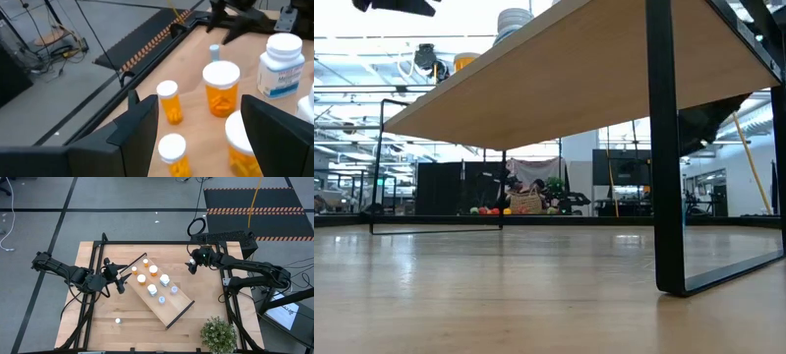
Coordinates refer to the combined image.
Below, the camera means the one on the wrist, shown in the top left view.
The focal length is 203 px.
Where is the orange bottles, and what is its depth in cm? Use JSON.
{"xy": [220, 87], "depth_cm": 23.7}
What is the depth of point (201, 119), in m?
0.284
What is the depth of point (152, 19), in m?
2.980
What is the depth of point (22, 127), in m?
1.697
